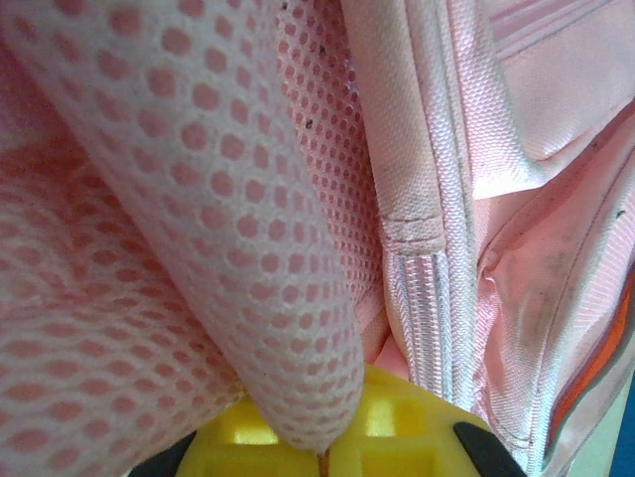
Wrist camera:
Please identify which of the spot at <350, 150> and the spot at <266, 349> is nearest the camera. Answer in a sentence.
Comparing how far the spot at <350, 150> and the spot at <266, 349> are from the camera, the nearer is the spot at <266, 349>.
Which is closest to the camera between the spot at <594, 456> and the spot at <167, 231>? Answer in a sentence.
In this photo, of the spot at <594, 456> and the spot at <167, 231>, the one closer to the camera is the spot at <167, 231>.
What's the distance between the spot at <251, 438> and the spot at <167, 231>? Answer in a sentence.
In the real scene, the spot at <251, 438> and the spot at <167, 231> are separated by 37 mm, point to point.
